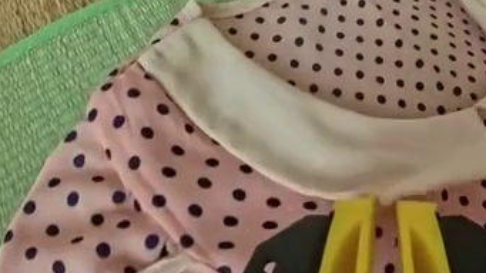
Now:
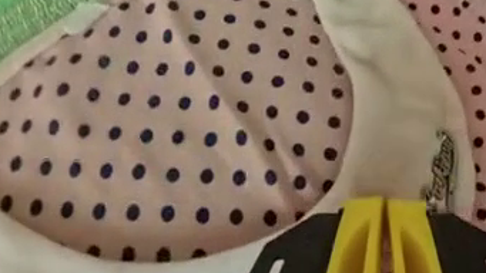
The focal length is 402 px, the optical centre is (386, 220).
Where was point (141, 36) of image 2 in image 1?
[343, 1]
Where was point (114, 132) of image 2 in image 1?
[339, 52]
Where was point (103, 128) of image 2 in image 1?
[331, 49]
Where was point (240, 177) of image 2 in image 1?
[422, 87]
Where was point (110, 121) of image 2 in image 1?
[335, 45]
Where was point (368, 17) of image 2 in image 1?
[477, 13]
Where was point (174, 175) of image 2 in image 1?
[382, 82]
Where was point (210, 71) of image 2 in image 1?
[391, 27]
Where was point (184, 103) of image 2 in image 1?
[378, 42]
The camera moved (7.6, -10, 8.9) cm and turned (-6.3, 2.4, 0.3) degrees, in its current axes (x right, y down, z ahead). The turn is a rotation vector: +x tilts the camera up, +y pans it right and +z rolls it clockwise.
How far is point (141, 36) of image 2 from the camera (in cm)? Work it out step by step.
Same point in image 1: (343, 1)
Lens distortion: too large to triangulate
Depth by eye: about 16.1 cm
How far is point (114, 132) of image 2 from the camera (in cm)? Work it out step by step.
Same point in image 1: (339, 52)
Lens distortion: too large to triangulate
Depth by eye: about 14.8 cm
